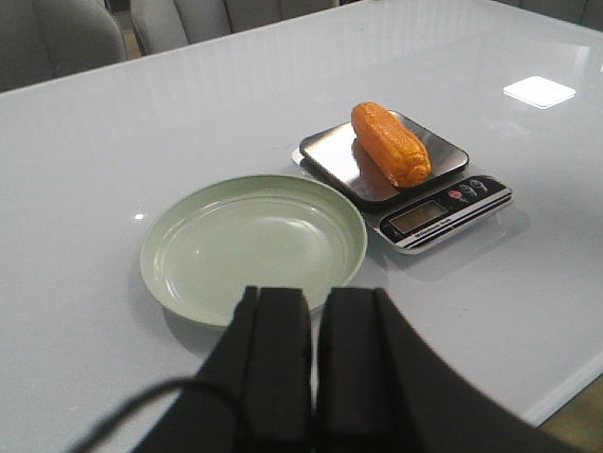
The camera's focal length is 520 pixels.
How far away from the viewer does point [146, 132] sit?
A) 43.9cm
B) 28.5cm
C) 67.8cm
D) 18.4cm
C
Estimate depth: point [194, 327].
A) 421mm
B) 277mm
A
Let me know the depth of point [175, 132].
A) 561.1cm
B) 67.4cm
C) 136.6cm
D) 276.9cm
B
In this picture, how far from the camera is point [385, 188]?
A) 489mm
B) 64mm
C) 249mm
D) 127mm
A
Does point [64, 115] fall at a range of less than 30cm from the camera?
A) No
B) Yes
A
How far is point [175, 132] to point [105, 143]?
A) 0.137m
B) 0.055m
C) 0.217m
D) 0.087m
D
